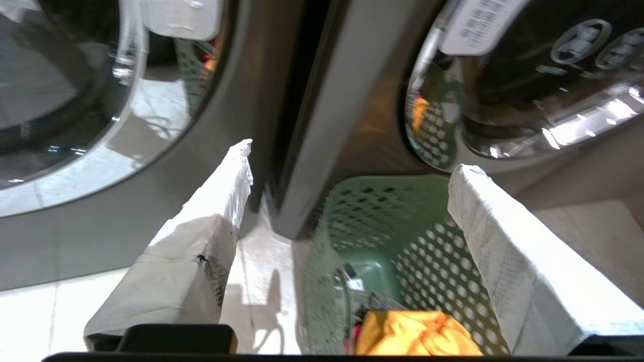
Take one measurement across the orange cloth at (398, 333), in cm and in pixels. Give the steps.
True span ~ 17.4 cm
Opposite edges: (360, 333), (469, 333)
Span in the image = 469 - 360 = 109 px
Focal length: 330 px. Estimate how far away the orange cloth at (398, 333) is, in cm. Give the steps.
Distance = focal length * true span / span in the image = 330 * 17.4 / 109 = 52.7 cm
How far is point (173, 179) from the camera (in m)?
0.37
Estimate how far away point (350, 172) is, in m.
0.48
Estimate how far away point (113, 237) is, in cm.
42.6
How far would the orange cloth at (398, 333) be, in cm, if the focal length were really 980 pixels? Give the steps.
Distance = focal length * true span / span in the image = 980 * 17.4 / 109 = 156.4 cm
